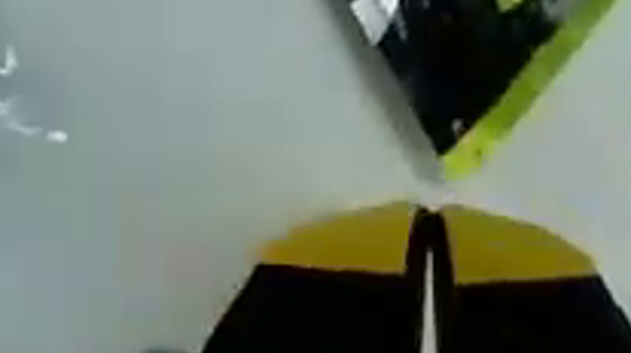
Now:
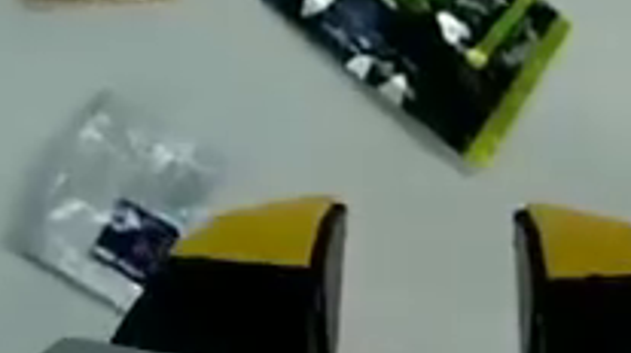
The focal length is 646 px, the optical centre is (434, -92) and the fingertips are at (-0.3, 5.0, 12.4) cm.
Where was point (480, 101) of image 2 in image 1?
[489, 69]
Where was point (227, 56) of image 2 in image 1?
out of view
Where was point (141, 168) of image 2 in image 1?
out of view
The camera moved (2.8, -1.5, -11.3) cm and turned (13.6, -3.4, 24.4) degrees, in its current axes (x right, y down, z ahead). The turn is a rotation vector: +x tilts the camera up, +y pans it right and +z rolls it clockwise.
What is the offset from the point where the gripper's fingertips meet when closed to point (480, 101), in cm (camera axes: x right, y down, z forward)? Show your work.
In image 1: (489, 69)
Lens distortion: small
Corrected for the turn = (489, 69) rotated by (-13.6, 3.4, -24.4) degrees = (636, 192)
Disparity in x = 636 - 480 = 156 px
Pixels from centre = 636 - 434 = 202 px
Depth = (focal length · move right - pixels from centre · move ahead) / disparity = (646 · 2.8 - 202 · (-11.3)) / 156 = (1808.8 - (-2282.6)) / 156 = 4091.4 / 156 = 26.2 cm
Right of the camera ≈ 1.9 cm
Down from the camera ≈ 8.1 cm
Offset = (right, down, depth) - fingertips = (1.9, 8.1, 26.2) - (-0.3, 5.0, 12.4) = (2.2, 3.1, 13.8) cm
Between the fingers? no
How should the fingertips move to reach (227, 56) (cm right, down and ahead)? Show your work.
In image 1: out of view, so can't triangulate
Depth ≈ 22.5 cm
Right of the camera ≈ -7.7 cm
Down from the camera ≈ 5.5 cm
Offset = (right, down, depth) - fingertips = (-7.7, 5.5, 22.5) - (-0.3, 5.0, 12.4) = (-7.4, 0.5, 10.1) cm
Between the fingers? no
